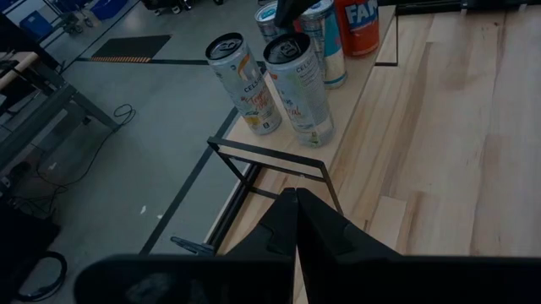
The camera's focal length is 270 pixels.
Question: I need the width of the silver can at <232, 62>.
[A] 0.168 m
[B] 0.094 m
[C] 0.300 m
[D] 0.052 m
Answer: [D] 0.052 m

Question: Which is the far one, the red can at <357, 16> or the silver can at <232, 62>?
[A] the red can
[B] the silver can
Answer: [A] the red can

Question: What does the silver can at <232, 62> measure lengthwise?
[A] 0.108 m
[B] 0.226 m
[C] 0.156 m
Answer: [C] 0.156 m

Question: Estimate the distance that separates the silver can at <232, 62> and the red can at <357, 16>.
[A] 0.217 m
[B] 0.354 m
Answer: [A] 0.217 m

